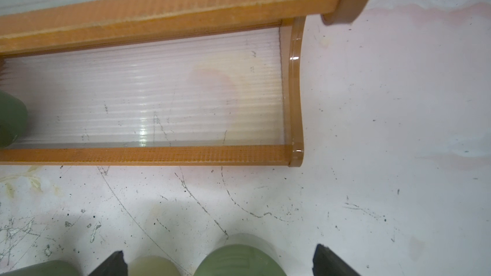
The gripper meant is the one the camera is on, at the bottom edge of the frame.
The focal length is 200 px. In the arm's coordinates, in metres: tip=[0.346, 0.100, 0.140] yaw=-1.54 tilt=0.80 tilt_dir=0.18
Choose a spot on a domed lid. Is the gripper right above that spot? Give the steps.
Domed lid: pixel (237, 272)
Going straight down, the gripper lands at: (236, 238)
Gap right in the picture ≈ 0.005 m
Gap up in the picture ≈ -0.015 m
Picture right, in the arm's axes = (cos(yaw), sin(yaw)) = (cos(-1.54), sin(-1.54)) = (0.031, -1.000)
Picture up, in the arm's axes = (-sin(yaw), cos(yaw)) = (1.000, 0.031)
Move = gap right · picture right + gap up · picture up = 0.005 · (0.031, -1.000) + (-0.015) · (1.000, 0.031) = (-0.015, -0.005) m
New position = tip + move = (0.346, 0.100) + (-0.015, -0.005) = (0.331, 0.095) m
Distance to move = √((-0.015)² + (-0.005)²) = 0.016 m
Lined up (within 0.02 m)? 0.016 < 0.02, so yes
